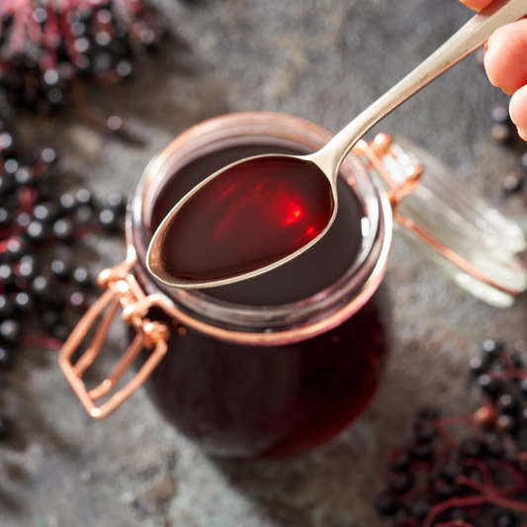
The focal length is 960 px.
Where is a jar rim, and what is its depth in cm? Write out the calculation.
Location: (281, 313)
Edge pixels: (152, 159), (374, 290)
Size in pixels = sqrt((374 - 152)^2 + (290 - 159)^2) = 258 px
Actual size: about 7.1 cm
Depth = focal length * actual size / size in pixels = 960 * 7.1 / 258 = 26.4 cm
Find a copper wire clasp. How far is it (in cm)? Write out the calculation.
Location: (108, 311)
Edge pixels: (92, 416), (133, 250)
Size in pixels = sqrt((133 - 92)^2 + (416 - 250)^2) = 171 px
Actual size: about 4.8 cm
Depth = focal length * actual size / size in pixels = 960 * 4.8 / 171 = 26.9 cm
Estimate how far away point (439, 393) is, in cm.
35.0
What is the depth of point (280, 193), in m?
0.251
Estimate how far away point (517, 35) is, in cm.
24.2
